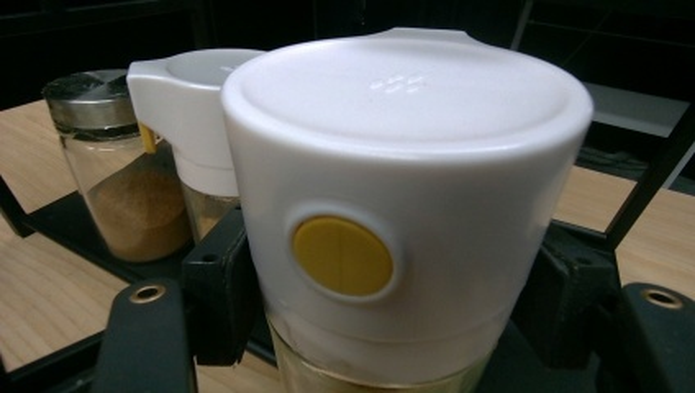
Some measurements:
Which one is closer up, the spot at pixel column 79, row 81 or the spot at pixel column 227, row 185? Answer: The spot at pixel column 227, row 185
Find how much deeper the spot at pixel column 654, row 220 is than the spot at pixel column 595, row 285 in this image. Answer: 0.248 m
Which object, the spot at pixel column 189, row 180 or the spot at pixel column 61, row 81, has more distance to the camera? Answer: The spot at pixel column 61, row 81
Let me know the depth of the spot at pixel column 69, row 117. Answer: 0.170 m
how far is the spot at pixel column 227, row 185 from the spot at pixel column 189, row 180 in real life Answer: 0.018 m
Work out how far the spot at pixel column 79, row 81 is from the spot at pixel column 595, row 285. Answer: 0.235 m
